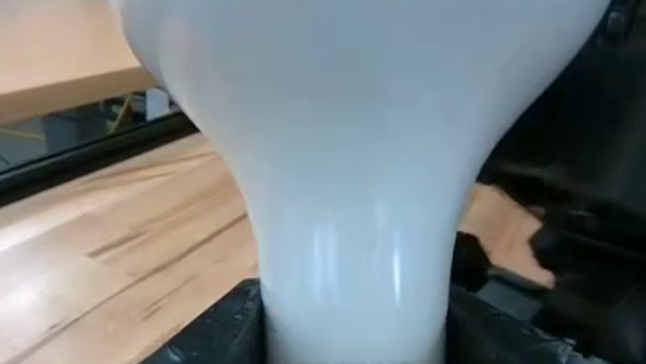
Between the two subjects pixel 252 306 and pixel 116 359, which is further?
pixel 116 359

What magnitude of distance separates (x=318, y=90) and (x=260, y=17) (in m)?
0.012

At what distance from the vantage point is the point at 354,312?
8.1cm

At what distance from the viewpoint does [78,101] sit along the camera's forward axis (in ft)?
1.512

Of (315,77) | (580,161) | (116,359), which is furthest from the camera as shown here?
(116,359)

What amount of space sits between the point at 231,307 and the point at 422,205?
0.037 m

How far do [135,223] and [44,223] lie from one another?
0.178 feet

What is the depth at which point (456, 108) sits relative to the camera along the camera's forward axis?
0.243ft

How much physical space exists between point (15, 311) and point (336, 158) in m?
0.225

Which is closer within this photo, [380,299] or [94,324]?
[380,299]

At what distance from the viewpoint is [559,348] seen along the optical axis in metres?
0.075

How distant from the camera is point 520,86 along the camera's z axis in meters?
0.077

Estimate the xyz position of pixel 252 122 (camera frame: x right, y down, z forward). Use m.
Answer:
(-0.010, -0.008, 0.076)

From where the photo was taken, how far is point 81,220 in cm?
31.6

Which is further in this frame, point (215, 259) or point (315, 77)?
point (215, 259)

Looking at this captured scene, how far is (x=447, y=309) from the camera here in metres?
0.092

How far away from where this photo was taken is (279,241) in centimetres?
8.4

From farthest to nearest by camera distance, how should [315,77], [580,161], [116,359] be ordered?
[116,359], [580,161], [315,77]

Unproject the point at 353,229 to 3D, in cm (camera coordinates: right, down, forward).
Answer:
(0.4, 0.7, 7.8)

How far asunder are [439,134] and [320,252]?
0.025 metres

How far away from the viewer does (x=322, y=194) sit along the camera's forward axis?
7.8 centimetres

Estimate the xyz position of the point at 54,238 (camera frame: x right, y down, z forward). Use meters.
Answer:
(-0.156, 0.033, 0.294)

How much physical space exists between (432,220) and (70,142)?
38.6cm
